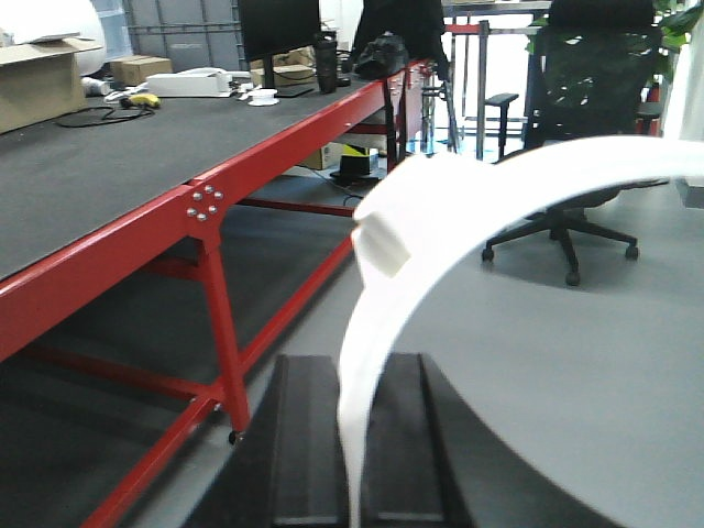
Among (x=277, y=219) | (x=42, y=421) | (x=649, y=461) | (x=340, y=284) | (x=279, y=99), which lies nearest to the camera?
(x=649, y=461)

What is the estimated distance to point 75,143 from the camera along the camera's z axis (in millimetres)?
1578

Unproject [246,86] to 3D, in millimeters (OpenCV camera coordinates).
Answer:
(-394, -601, 2044)

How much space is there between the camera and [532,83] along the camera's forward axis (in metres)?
2.306

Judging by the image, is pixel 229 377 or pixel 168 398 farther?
pixel 168 398

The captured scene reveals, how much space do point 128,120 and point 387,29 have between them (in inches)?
49.97

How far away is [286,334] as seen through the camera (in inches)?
75.52

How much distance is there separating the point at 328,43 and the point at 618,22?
1.128 m

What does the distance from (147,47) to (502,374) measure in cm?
206.0

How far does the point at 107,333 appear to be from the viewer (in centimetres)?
200.5

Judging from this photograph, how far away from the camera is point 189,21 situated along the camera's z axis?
236.6 centimetres

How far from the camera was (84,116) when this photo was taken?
1847 millimetres

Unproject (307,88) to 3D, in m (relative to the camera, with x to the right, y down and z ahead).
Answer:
(-0.166, -0.581, 2.002)

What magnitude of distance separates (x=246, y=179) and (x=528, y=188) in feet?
4.196

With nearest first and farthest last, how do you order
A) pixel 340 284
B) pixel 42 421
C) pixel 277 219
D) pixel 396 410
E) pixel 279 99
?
pixel 396 410, pixel 42 421, pixel 279 99, pixel 340 284, pixel 277 219

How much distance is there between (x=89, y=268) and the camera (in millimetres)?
955

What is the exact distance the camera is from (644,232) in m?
2.411

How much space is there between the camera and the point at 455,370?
1.703 meters

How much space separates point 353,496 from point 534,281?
2.157 m

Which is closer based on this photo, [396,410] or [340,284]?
[396,410]

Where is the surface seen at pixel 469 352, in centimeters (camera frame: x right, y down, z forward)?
(37.4, 33.9, 177.5)

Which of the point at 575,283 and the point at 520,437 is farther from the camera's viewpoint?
the point at 575,283
